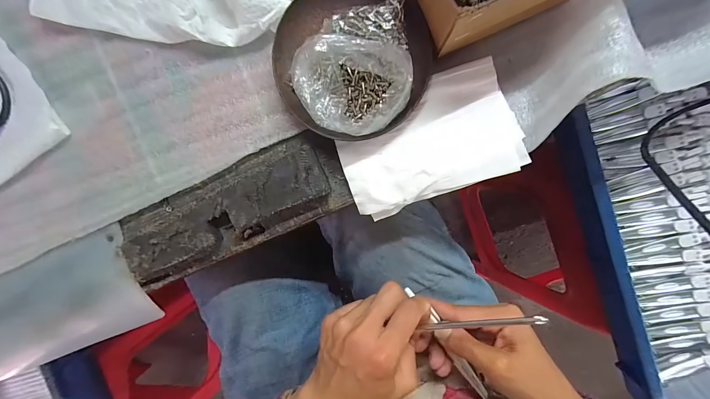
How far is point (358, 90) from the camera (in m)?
0.211
